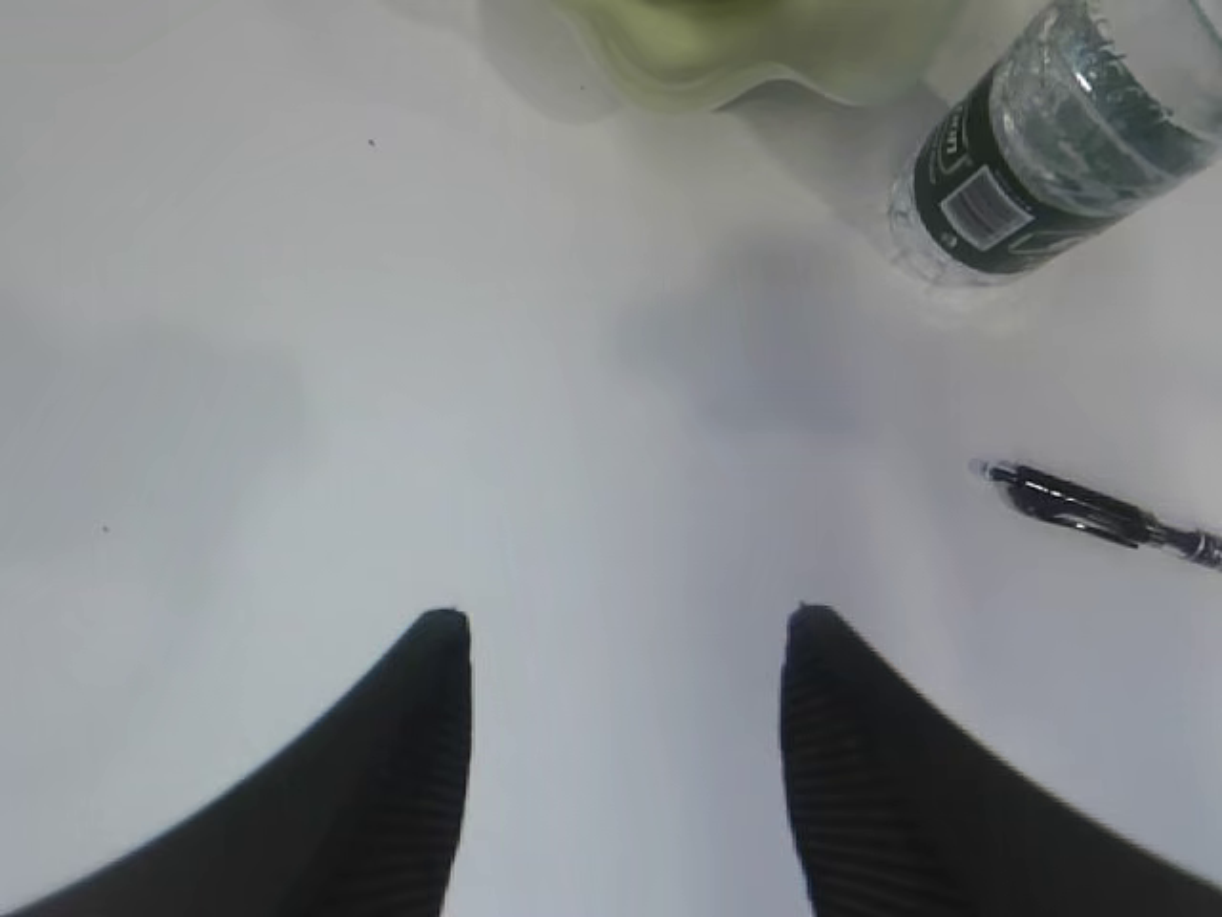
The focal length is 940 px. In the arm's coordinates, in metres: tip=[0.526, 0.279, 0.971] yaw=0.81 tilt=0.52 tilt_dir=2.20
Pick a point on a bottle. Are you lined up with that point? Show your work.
Bottle: at (1096, 113)
Where the gripper would land: (556, 605)
Gap right in the picture ~ 0.125 m
Gap up in the picture ~ 0.126 m
Picture right, in the arm's axes = (cos(yaw), sin(yaw)) = (cos(0.81), sin(0.81)) = (0.689, 0.724)
Picture up, in the arm's axes = (-sin(yaw), cos(yaw)) = (-0.724, 0.689)
Move = gap right * picture right + gap up * picture up = 0.125 * (0.689, 0.724) + 0.126 * (-0.724, 0.689) = (-0.005, 0.177) m
Target = tip + move = (0.526, 0.279) + (-0.005, 0.177) = (0.521, 0.456) m
Length of the move = sqrt((-0.005)**2 + 0.177**2) = 0.177 m
Lined up (within 0.02 m)? 0.177 >= 0.02, so no
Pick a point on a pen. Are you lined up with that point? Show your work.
Pen: at (1045, 497)
Where the gripper would land: (556, 605)
Gap right in the picture ~ 0.170 m
Gap up in the picture ~ 0.039 m
Picture right, in the arm's axes = (cos(yaw), sin(yaw)) = (cos(0.81), sin(0.81)) = (0.689, 0.724)
Picture up, in the arm's axes = (-sin(yaw), cos(yaw)) = (-0.724, 0.689)
Move = gap right * picture right + gap up * picture up = 0.170 * (0.689, 0.724) + 0.039 * (-0.724, 0.689) = (0.089, 0.150) m
Target = tip + move = (0.526, 0.279) + (0.089, 0.150) = (0.615, 0.429) m
Length of the move = sqrt(0.089**2 + 0.150**2) = 0.174 m
Lined up (within 0.02 m)? 0.174 >= 0.02, so no
